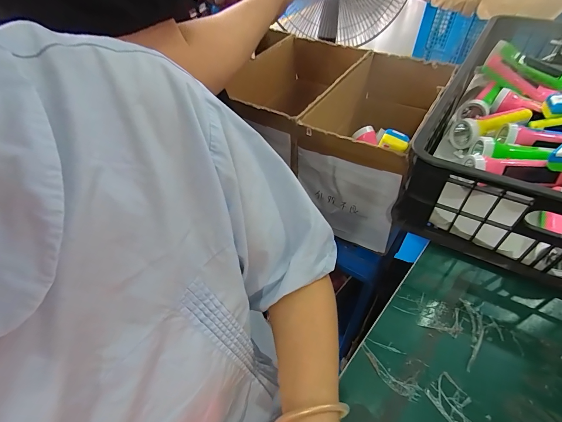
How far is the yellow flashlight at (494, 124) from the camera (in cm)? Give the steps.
Edges: (451, 144), (530, 109)
Real size ~ 16.8 cm
Size in pixels = sqrt((530 - 451)**2 + (144 - 109)**2) = 86 px
Focal length ~ 290 px
Depth = focal length * real size / size in pixels = 290 * 16.8 / 86 = 56.7 cm
